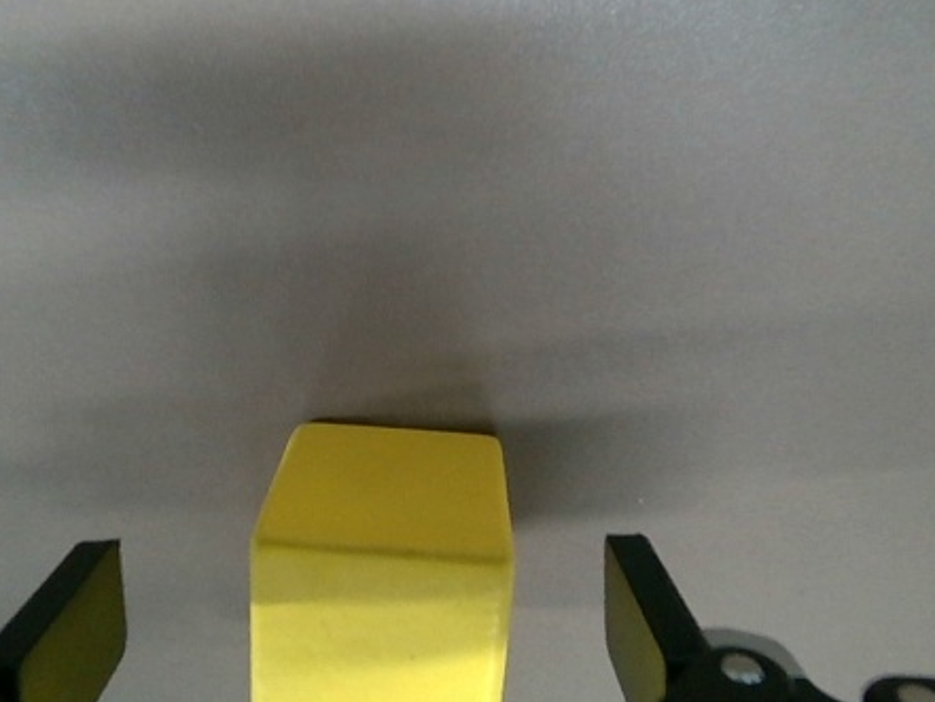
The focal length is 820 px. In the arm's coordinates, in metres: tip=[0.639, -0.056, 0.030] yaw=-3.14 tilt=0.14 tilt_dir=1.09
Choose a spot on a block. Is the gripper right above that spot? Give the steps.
Block: pixel (382, 537)
Where the gripper would land: (364, 552)
Gap right in the picture ≈ 0.005 m
Gap up in the picture ≈ 0.009 m
Picture right, in the arm's axes = (cos(yaw), sin(yaw)) = (cos(-3.14), sin(-3.14)) = (-1.000, -0.002)
Picture up, in the arm's axes = (-sin(yaw), cos(yaw)) = (0.002, -1.000)
Move = gap right · picture right + gap up · picture up = 0.005 · (-1.000, -0.002) + 0.009 · (0.002, -1.000) = (-0.005, -0.009) m
Target = tip + move = (0.639, -0.056) + (-0.005, -0.009) = (0.634, -0.065) m
Distance to move = √((-0.005)² + (-0.009)²) = 0.010 m
Lined up (within 0.02 m)? 0.010 < 0.02, so yes
